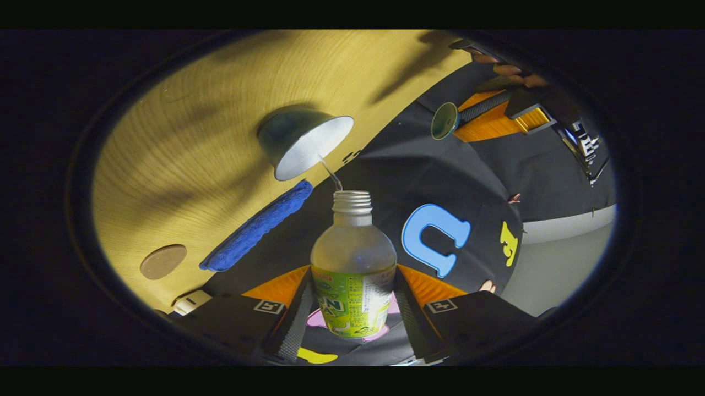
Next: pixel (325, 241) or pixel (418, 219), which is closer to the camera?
pixel (325, 241)
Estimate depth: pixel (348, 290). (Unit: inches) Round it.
4
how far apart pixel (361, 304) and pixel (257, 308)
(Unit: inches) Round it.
3
